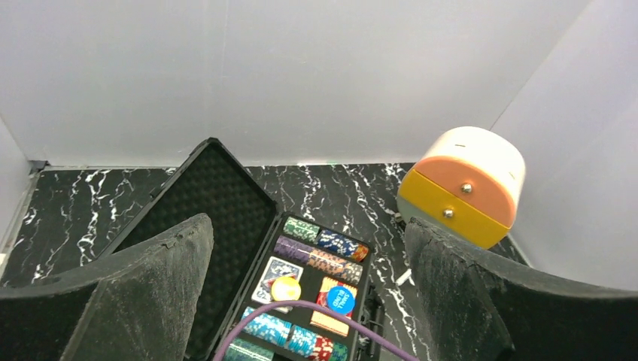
The front-to-back separation from the blue button at pixel (x=340, y=298) back to point (x=436, y=109) is 30 cm.
The picture puts the card deck at pixel (x=272, y=271) at a depth of 59 cm.
Comparing the yellow button at pixel (x=286, y=288) with point (x=457, y=109), the nearer to the camera is the yellow button at pixel (x=286, y=288).
As far as I can tell, point (x=569, y=16) is 74 cm from the camera.
From where the picture was taken, point (x=364, y=37) is about 68 cm away.
Point (x=615, y=19) is at a depth of 68 cm.
